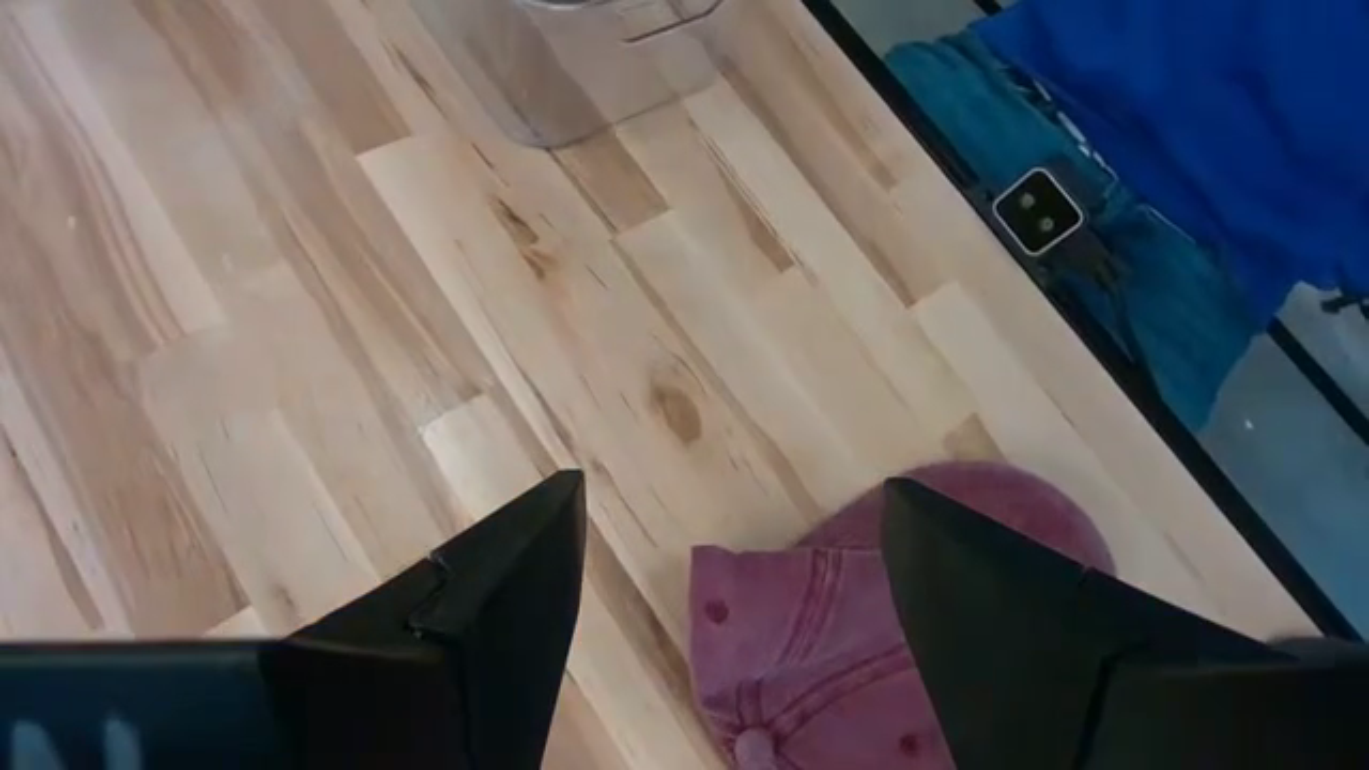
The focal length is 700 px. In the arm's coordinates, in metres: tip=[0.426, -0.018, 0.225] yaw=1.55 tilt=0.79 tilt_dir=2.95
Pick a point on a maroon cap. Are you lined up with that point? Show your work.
Maroon cap: at (816, 704)
Where the gripper would land if lowered vertically: (628, 639)
Error right in the picture ≈ 0.085 m
Error up in the picture ≈ -0.027 m
Picture right, in the arm's axes = (cos(yaw), sin(yaw)) = (cos(1.55), sin(1.55)) = (0.021, 1.000)
Picture up, in the arm's axes = (-sin(yaw), cos(yaw)) = (-1.000, 0.021)
Move = error right × picture right + error up × picture up = 0.085 × (0.021, 1.000) + (-0.027) × (-1.000, 0.021) = (0.029, 0.084) m
Goal = tip + move = (0.426, -0.018) + (0.029, 0.084) = (0.455, 0.066) m
Distance to move = √(0.029² + 0.084²) = 0.089 m
Lined up (within 0.02 m)? 0.089 ≥ 0.02, so no
